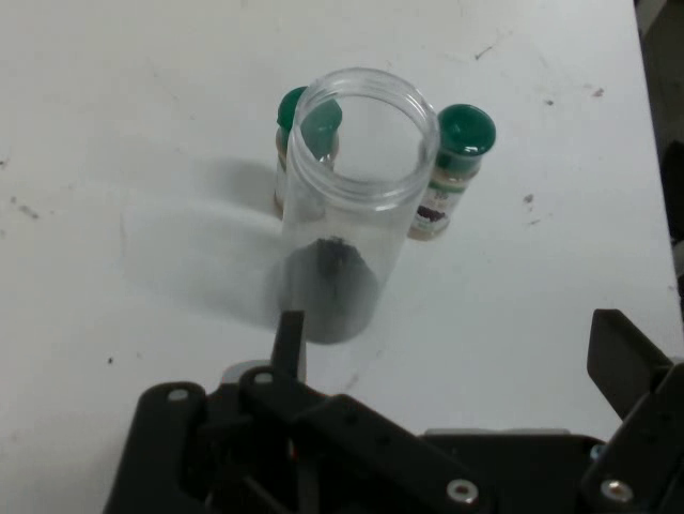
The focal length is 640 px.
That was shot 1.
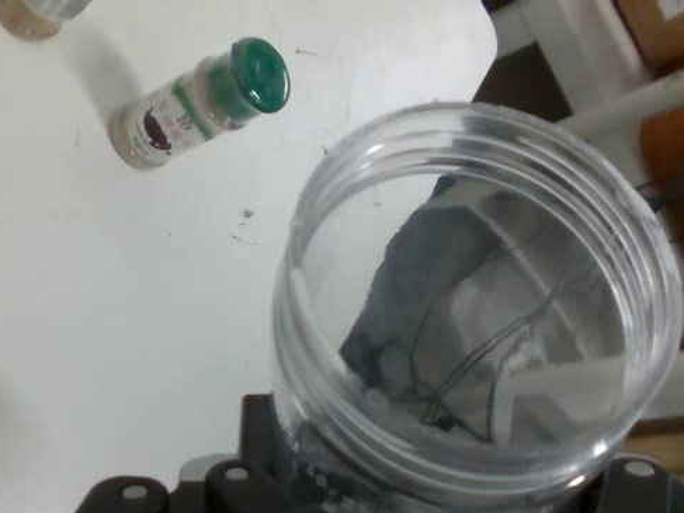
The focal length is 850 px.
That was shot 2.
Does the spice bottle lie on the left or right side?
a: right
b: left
b: left
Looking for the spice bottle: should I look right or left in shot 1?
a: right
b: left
a: right
